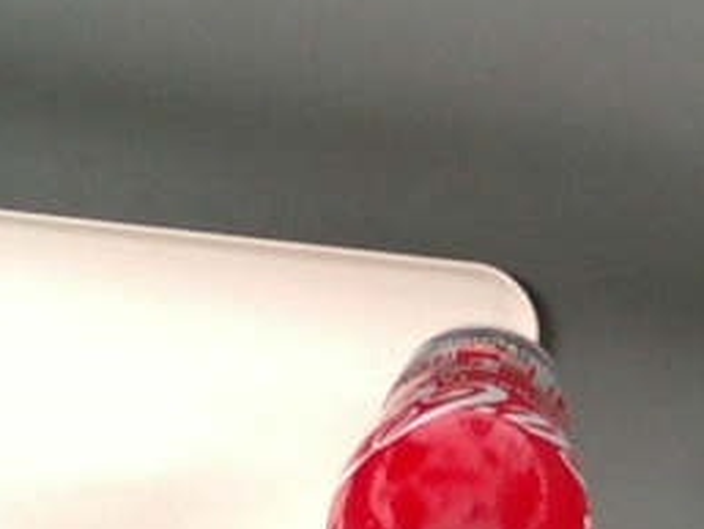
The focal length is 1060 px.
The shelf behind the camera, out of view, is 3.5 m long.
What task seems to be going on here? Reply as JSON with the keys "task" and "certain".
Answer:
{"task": "picking up or placing a red bottle-like item at a pale surface", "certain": false}
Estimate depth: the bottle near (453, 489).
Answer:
approximately 16.5cm
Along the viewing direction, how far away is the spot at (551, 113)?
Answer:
approximately 52.4cm
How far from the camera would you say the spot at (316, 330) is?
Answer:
approximately 54.1cm
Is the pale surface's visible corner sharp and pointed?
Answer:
No, the visible corner of the pale surface is rounded.
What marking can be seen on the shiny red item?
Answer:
White curved, script-like lettering
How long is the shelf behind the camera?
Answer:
3.5 m
